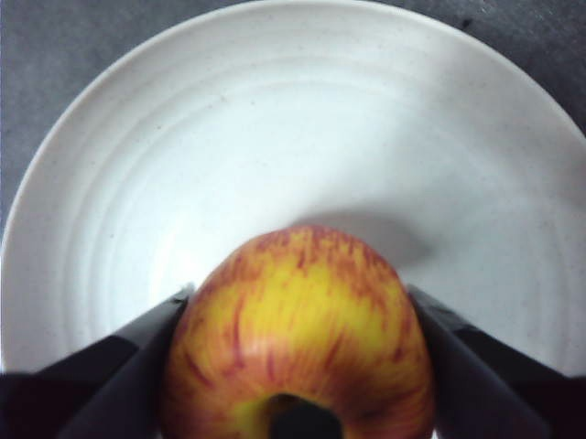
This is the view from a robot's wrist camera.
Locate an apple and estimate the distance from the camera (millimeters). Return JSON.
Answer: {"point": [298, 329], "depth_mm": 78}
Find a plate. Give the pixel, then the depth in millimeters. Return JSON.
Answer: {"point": [274, 118], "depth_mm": 140}
